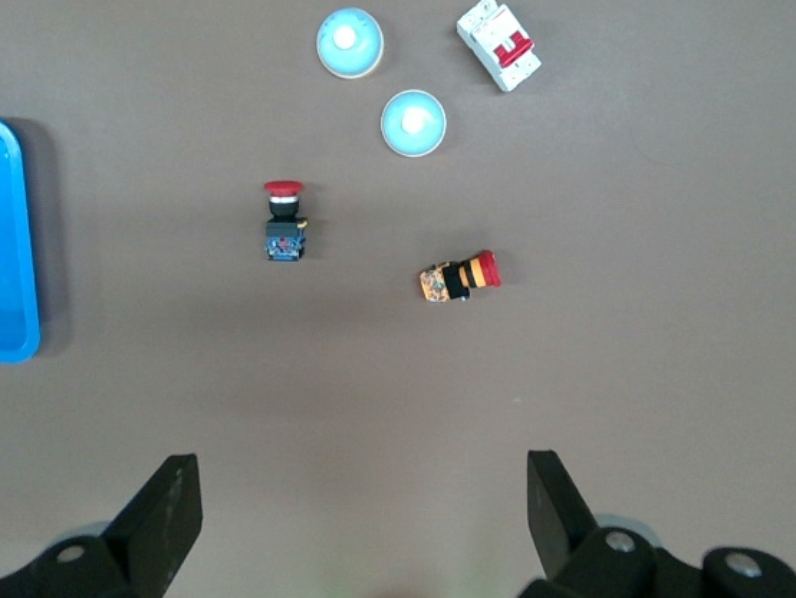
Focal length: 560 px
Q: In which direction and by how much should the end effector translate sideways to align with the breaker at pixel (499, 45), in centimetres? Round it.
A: right: 10cm
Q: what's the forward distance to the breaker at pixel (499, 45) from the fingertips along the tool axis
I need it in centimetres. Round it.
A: 33cm
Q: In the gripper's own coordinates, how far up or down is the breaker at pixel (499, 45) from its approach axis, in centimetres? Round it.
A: up: 20cm
